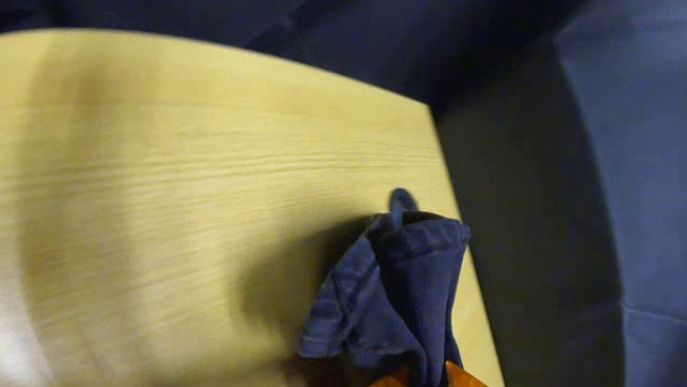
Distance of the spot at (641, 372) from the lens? 0.237 metres
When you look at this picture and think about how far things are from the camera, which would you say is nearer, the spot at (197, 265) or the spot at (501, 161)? the spot at (197, 265)
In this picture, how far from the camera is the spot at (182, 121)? 0.177 metres
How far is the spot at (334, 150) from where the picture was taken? 0.265 metres
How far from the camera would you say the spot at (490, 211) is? 0.381 metres
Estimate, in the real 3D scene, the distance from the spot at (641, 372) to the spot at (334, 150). 0.448 metres
